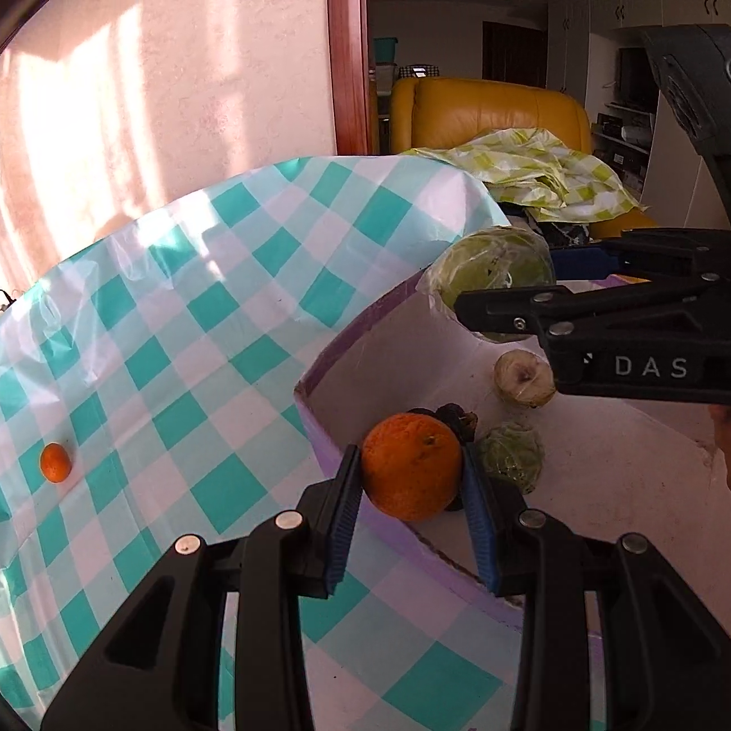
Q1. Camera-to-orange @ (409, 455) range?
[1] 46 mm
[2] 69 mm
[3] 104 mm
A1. [3] 104 mm

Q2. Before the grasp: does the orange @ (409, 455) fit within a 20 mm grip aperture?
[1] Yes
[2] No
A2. [2] No

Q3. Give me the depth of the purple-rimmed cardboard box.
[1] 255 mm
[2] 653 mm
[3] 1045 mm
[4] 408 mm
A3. [1] 255 mm

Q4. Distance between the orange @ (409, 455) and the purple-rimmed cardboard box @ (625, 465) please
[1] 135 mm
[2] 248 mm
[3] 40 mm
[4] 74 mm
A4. [2] 248 mm

